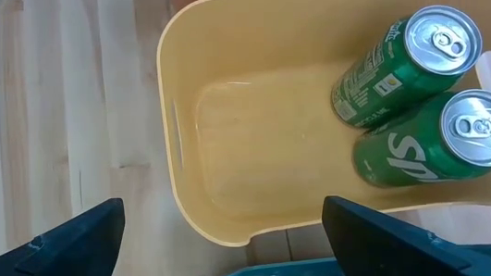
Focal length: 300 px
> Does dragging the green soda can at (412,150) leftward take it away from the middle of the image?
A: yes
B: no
B
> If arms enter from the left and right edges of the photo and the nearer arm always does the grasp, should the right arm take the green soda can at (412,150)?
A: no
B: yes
B
